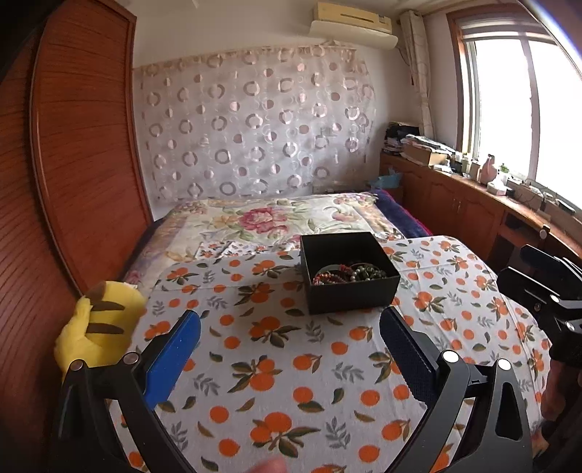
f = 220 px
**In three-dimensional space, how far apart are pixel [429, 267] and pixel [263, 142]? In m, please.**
I'd say 1.917 m.

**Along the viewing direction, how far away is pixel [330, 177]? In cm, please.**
Its depth is about 215.9 cm.

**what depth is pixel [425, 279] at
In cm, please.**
About 34.6 cm from the camera.

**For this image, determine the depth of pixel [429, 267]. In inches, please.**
Pixel [429, 267] sits about 14.6 in away.

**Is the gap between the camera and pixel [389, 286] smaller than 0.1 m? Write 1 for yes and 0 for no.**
0

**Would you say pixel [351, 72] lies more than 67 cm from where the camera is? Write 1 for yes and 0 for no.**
1

